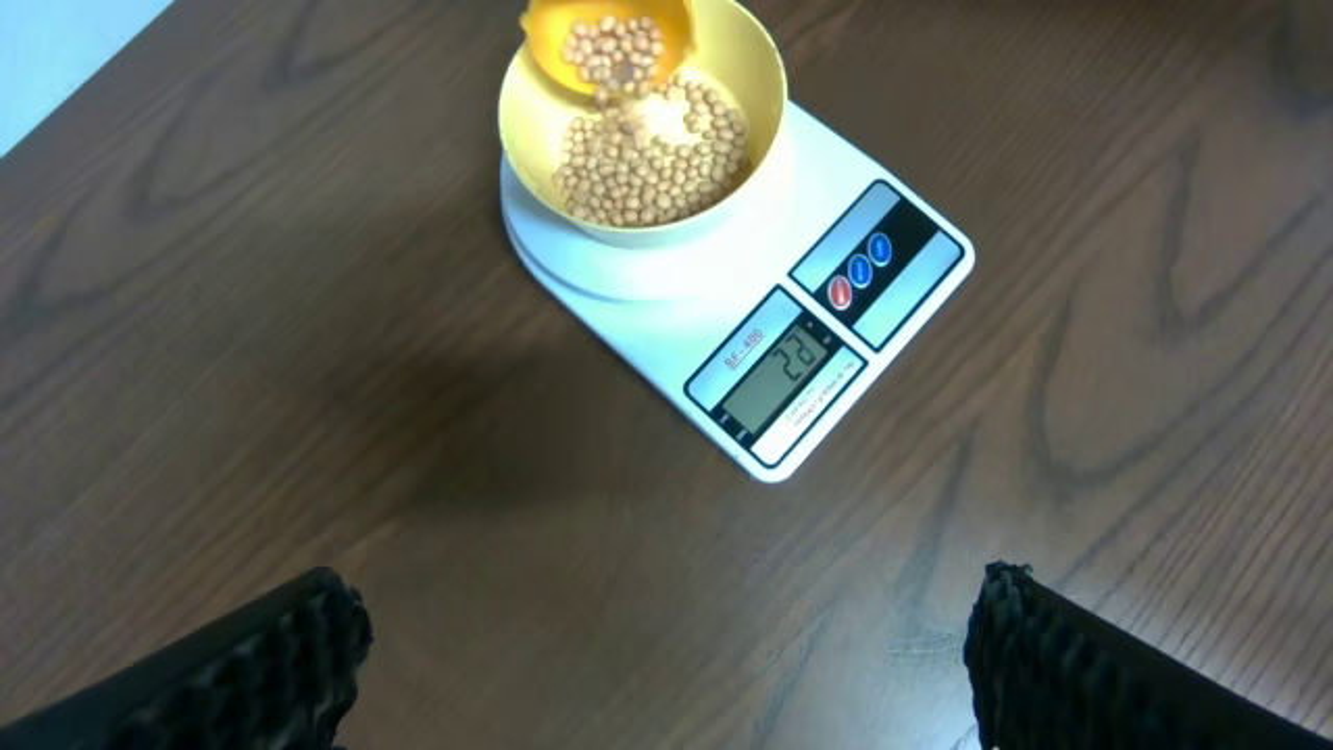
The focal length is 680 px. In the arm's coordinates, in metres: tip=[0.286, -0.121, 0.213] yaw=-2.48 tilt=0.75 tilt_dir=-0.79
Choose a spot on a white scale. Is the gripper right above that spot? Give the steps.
White scale: at (761, 315)
Going straight down, the gripper lands at: (721, 589)
Gap right in the image ≈ 0.020 m
Gap up in the image ≈ 0.121 m
Image right, in the arm's axes = (cos(yaw), sin(yaw)) = (cos(-2.48), sin(-2.48)) = (-0.789, -0.614)
Image up, in the arm's axes = (-sin(yaw), cos(yaw)) = (0.614, -0.789)
Move = gap right * image right + gap up * image up = 0.020 * (-0.789, -0.614) + 0.121 * (0.614, -0.789) = (0.059, -0.108) m
Target = tip + move = (0.286, -0.121) + (0.059, -0.108) = (0.345, -0.229) m
Length of the move = sqrt(0.059^2 + (-0.108)^2) = 0.123 m
Lined up (within 0.02 m)? 0.123 >= 0.02, so no
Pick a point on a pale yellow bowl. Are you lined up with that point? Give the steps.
Pale yellow bowl: at (738, 59)
Going straight down, the gripper lands at: (721, 589)
Gap right in the image ≈ 0.012 m
Gap up in the image ≈ 0.225 m
Image right, in the arm's axes = (cos(yaw), sin(yaw)) = (cos(-2.48), sin(-2.48)) = (-0.789, -0.614)
Image up, in the arm's axes = (-sin(yaw), cos(yaw)) = (0.614, -0.789)
Move = gap right * image right + gap up * image up = 0.012 * (-0.789, -0.614) + 0.225 * (0.614, -0.789) = (0.129, -0.185) m
Target = tip + move = (0.286, -0.121) + (0.129, -0.185) = (0.415, -0.306) m
Length of the move = sqrt(0.129^2 + (-0.185)^2) = 0.226 m
Lined up (within 0.02 m)? 0.226 >= 0.02, so no
